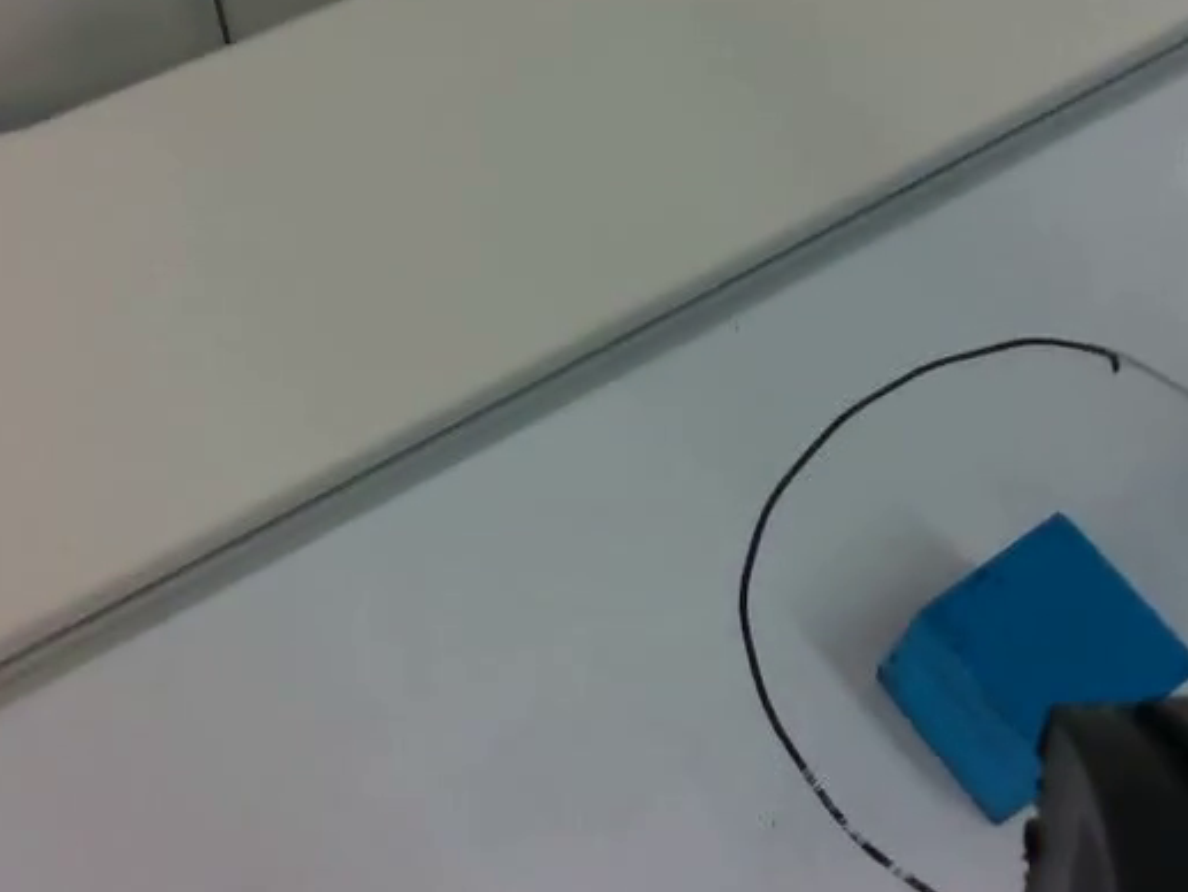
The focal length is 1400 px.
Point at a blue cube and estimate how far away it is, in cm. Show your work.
Position in the image: (1044, 628)
Edge pixels: (929, 742), (1128, 587)
Size in pixels = sqrt((1128 - 929)^2 + (742 - 587)^2) = 252 px
Real size: about 6.6 cm
Distance = focal length * real size / size in pixels = 1400 * 6.6 / 252 = 36.7 cm
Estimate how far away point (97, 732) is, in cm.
37.8
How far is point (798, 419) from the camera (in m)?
0.431
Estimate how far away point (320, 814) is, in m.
0.370
